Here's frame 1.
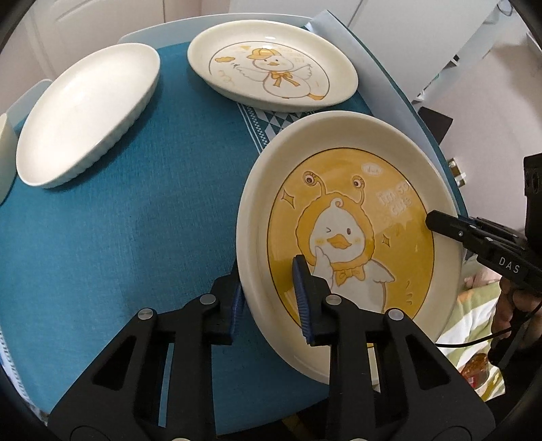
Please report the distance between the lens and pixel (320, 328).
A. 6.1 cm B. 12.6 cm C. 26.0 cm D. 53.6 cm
A
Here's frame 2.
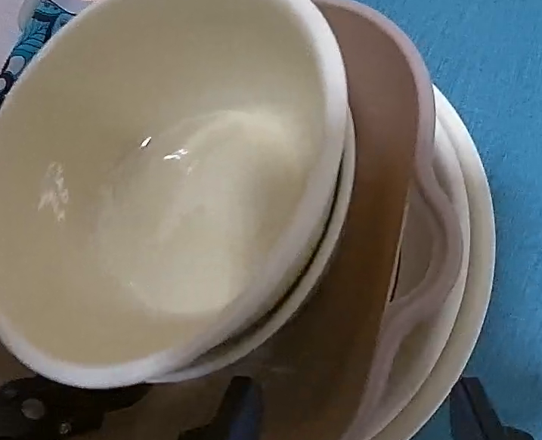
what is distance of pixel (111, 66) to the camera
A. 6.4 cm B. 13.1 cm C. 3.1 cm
B
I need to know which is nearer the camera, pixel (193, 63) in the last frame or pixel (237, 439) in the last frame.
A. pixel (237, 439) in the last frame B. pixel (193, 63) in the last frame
A
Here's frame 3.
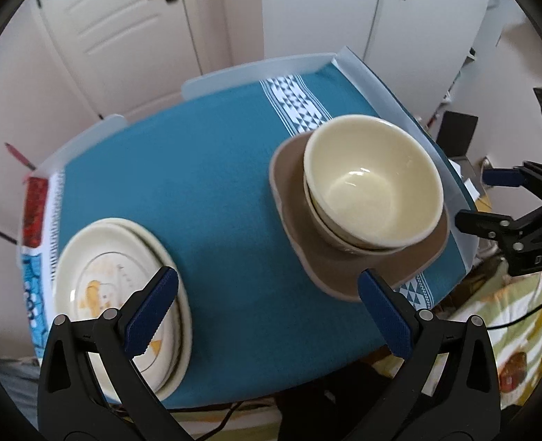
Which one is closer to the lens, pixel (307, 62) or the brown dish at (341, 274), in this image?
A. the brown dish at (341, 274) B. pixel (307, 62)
A
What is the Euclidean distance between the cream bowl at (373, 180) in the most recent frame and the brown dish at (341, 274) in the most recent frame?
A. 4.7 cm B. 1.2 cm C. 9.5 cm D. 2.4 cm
C
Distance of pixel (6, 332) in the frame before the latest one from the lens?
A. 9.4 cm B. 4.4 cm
A
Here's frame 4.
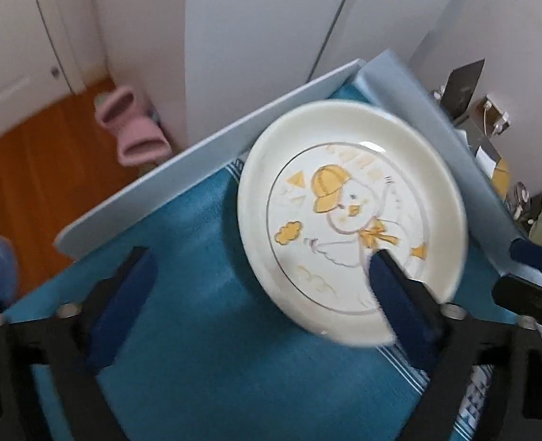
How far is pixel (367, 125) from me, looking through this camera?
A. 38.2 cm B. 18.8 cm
B
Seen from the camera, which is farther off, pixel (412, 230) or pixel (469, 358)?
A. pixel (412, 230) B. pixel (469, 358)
A
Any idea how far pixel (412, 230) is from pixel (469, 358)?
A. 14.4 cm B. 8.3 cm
A
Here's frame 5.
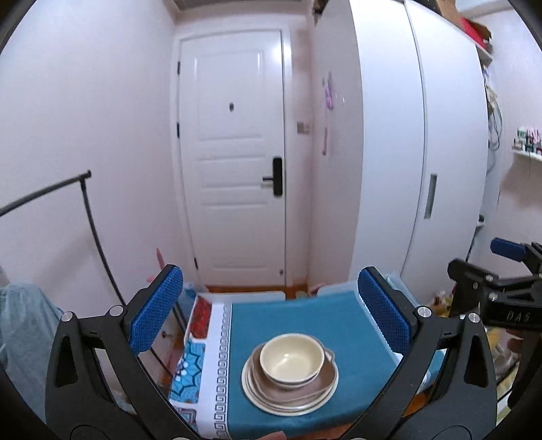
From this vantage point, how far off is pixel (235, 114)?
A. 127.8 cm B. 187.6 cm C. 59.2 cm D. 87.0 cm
A
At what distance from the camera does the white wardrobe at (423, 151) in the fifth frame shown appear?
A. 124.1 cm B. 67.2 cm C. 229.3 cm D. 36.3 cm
B
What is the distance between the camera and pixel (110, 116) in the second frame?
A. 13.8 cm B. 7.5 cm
A
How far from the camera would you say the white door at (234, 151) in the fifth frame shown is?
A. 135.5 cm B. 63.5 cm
A
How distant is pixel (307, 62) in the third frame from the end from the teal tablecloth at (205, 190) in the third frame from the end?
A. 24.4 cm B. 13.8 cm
A
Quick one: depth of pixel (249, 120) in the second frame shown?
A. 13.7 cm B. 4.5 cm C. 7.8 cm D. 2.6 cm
A
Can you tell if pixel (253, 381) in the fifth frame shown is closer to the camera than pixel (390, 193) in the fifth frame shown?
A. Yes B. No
A
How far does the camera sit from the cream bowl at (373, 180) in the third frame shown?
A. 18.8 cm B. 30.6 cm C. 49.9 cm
A
